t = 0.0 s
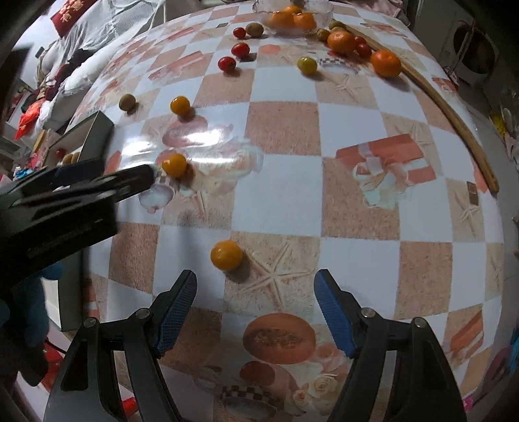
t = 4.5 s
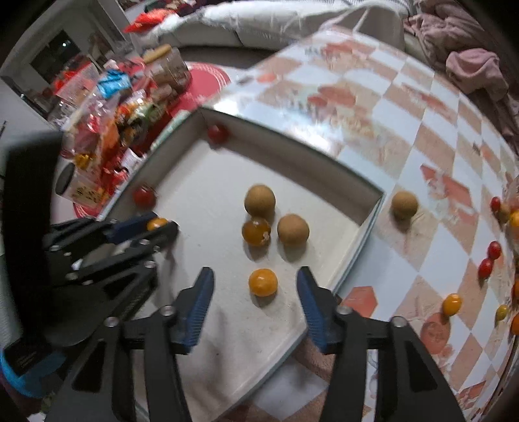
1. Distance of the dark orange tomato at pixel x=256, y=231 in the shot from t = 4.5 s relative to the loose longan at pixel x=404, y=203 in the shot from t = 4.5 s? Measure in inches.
Somewhere around 5.2 inches.
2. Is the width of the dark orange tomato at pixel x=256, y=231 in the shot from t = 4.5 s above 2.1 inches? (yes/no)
no
